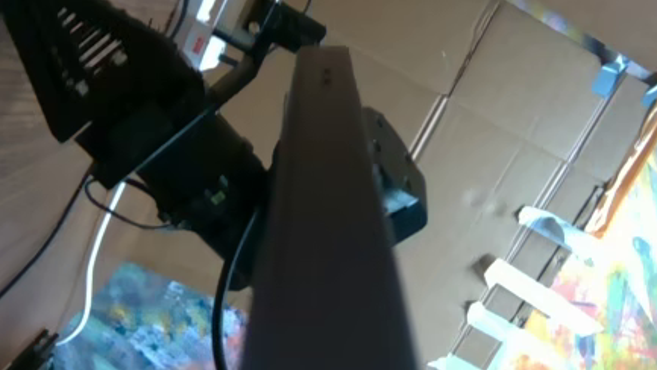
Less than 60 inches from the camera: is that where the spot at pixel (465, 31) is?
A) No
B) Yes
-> B)
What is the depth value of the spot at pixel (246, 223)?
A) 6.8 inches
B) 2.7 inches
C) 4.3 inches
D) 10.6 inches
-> D)
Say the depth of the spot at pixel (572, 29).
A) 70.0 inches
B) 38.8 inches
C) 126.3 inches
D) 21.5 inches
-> B)
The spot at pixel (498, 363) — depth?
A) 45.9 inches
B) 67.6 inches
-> A)
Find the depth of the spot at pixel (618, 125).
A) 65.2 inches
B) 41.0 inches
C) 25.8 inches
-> B)
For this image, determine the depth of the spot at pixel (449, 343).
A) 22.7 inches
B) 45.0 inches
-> B)
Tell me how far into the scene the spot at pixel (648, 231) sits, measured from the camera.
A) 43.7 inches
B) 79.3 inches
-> A)
